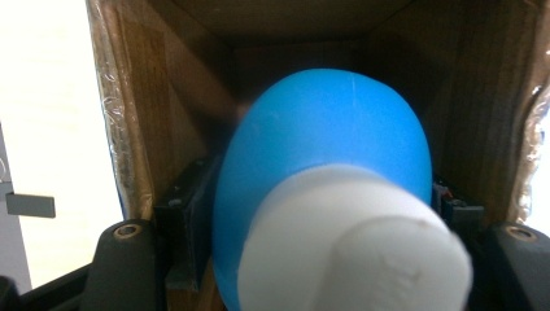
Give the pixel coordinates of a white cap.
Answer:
[362,239]

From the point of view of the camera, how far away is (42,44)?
0.780 ft

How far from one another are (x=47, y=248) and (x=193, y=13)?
1.001ft

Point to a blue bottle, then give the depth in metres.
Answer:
(331,149), 0.069 metres

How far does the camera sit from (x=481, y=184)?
0.067 metres

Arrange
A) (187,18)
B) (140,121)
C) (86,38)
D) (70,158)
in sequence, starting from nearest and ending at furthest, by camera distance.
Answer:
1. (140,121)
2. (187,18)
3. (86,38)
4. (70,158)

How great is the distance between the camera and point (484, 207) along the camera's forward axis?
6.7 centimetres

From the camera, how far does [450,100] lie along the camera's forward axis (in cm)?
9.1

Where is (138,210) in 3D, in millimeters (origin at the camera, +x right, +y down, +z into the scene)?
(-32, 13, 66)

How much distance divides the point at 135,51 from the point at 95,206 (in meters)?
0.253

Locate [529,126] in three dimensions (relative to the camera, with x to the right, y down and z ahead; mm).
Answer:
(58, -7, 64)

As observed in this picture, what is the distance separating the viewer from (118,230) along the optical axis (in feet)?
0.212

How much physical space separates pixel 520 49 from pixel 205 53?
10.7 cm

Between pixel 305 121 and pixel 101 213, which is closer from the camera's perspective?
pixel 305 121

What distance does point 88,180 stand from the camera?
0.260 metres

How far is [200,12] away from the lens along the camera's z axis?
9.6 centimetres

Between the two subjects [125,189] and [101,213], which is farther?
[101,213]

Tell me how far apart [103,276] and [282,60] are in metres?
0.200

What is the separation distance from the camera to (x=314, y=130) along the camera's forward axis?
70 millimetres
